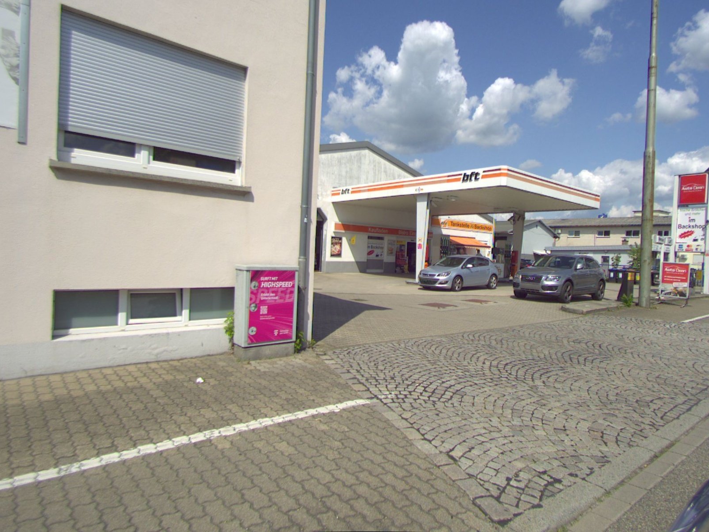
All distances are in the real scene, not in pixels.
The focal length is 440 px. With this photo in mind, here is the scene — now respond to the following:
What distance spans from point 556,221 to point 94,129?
80963 millimetres

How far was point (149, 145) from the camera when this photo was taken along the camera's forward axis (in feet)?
16.7

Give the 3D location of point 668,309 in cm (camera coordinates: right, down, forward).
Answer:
(988, 131, 1351)

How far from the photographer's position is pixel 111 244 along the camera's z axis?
15.9 ft

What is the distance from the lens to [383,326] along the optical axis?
339 inches

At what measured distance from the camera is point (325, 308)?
35.7 feet

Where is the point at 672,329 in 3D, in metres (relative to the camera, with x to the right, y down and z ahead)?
(7.40, 1.42, 9.98)

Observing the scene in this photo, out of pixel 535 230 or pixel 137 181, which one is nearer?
pixel 137 181

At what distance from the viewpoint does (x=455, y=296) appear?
1554 centimetres

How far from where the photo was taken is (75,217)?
4621 millimetres

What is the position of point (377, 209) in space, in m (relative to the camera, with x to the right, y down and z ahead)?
(1.55, -3.58, 29.10)

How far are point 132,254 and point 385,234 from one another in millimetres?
25125

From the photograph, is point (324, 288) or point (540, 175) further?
point (540, 175)

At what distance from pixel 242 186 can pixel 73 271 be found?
2.04m

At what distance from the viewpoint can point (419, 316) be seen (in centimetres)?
1037

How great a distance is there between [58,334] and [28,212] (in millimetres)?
1227

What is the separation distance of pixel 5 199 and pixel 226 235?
7.12 feet

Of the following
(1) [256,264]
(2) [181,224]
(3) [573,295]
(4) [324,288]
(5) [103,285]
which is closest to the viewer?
(5) [103,285]

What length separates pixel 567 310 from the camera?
12.4 metres

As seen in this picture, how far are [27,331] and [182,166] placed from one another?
7.60 ft

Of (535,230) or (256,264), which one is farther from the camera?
(535,230)

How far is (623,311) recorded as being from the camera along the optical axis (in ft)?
40.6

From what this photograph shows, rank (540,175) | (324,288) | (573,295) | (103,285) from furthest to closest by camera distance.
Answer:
1. (540,175)
2. (324,288)
3. (573,295)
4. (103,285)
